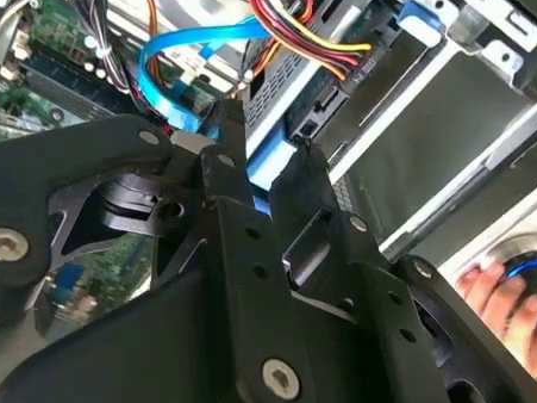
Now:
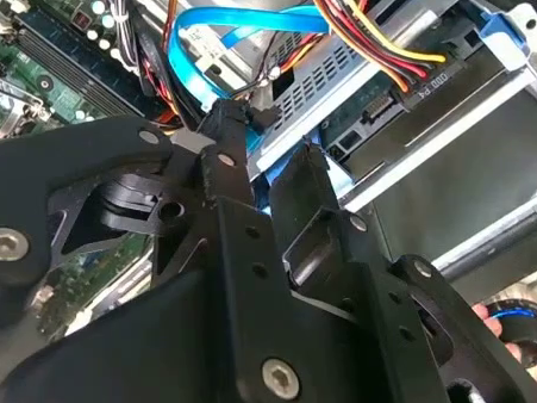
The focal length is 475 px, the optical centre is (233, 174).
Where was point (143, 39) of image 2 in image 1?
[129, 65]
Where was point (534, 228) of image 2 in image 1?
[485, 181]
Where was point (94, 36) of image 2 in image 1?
[91, 67]
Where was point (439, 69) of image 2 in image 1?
[367, 56]
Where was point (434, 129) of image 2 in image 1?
[380, 107]
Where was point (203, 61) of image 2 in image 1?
[186, 74]
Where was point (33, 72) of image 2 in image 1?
[45, 107]
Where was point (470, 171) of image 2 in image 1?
[441, 136]
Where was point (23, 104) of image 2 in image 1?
hidden
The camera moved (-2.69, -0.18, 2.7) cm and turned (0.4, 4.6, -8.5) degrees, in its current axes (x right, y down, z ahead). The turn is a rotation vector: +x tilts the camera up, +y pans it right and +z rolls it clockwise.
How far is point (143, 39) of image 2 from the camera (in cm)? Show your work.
Match in image 1: (129, 65)
Lens distortion: small
Corrected for the turn = (129, 65) rotated by (-0.4, -4.6, 8.5) degrees = (106, 49)
Disparity in x = 106 - 143 = -37 px
Pixels from centre = 106 - 233 = -127 px
Depth = (focal length * move right - pixels from centre * move ahead) / disparity = (475 * (-2.69) - (-127) * 2.7) / (-37) = (-1277.75 - (-342.9)) / (-37) = -934.85 / (-37) = 25.3 cm
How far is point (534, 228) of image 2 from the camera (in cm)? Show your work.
Match in image 1: (485, 181)
Lens distortion: small
Corrected for the turn = (485, 181) rotated by (-0.4, -4.6, 8.5) degrees = (434, 217)
Disparity in x = 434 - 534 = -100 px
Pixels from centre = 434 - 233 = 201 px
Depth = (focal length * move right - pixels from centre * move ahead) / disparity = (475 * (-2.69) - 201 * 2.7) / (-100) = (-1277.75 - 542.7) / (-100) = -1820.45 / (-100) = 18.2 cm
